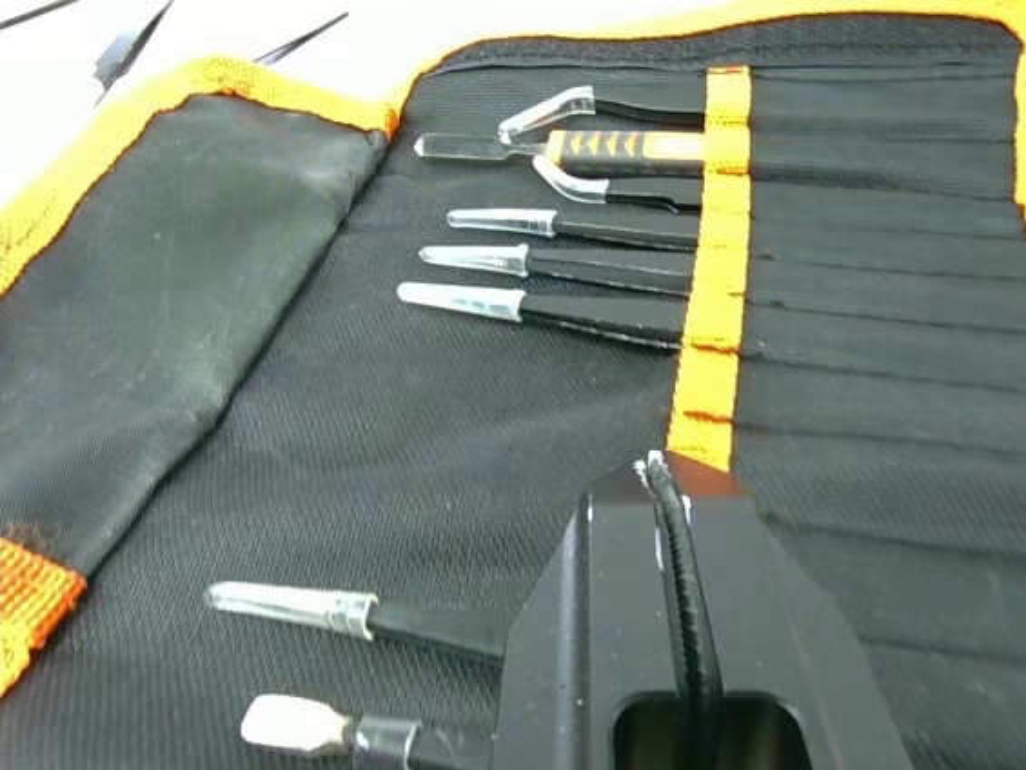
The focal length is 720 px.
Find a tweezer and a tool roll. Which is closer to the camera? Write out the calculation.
Tweezer: at (672, 104), depth ≈ 17.0 cm
Tool roll: at (231, 407), depth ≈ 13.1 cm
Depths: 13.1 < 17.0
Answer: tool roll
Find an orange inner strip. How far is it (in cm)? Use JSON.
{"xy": [42, 591], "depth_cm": 10.2}
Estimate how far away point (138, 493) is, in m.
0.116
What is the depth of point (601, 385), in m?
0.126
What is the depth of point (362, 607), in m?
0.100
